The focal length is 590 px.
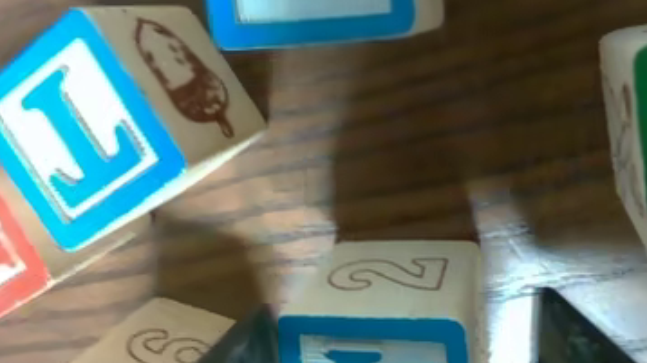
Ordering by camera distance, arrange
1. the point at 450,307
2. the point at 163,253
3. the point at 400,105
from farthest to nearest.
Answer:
1. the point at 163,253
2. the point at 400,105
3. the point at 450,307

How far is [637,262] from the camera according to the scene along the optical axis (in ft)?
0.340

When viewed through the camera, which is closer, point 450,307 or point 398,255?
point 450,307

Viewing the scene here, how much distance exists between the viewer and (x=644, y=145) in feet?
0.227

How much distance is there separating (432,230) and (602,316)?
3.6 cm

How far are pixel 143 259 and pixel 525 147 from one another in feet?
0.287

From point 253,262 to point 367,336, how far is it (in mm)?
46

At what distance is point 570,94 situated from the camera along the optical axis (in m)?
0.099

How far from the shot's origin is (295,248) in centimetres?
12.6

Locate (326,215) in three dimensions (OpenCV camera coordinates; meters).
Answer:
(0.001, 0.007, 0.121)

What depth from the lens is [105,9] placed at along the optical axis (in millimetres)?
95

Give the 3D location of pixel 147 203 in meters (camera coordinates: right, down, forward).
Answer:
(-0.028, 0.003, 0.098)

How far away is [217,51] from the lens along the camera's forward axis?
11.7 centimetres

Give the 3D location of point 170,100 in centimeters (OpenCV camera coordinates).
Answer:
(-2.4, -1.3, 9.7)

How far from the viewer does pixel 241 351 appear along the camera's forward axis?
0.266 ft

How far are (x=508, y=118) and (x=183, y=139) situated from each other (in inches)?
2.23

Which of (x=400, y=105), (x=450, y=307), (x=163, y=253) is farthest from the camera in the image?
(x=163, y=253)

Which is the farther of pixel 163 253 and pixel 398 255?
pixel 163 253

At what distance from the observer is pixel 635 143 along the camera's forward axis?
74 millimetres

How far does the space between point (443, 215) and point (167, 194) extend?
2.00 inches

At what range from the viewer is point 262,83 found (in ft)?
0.387
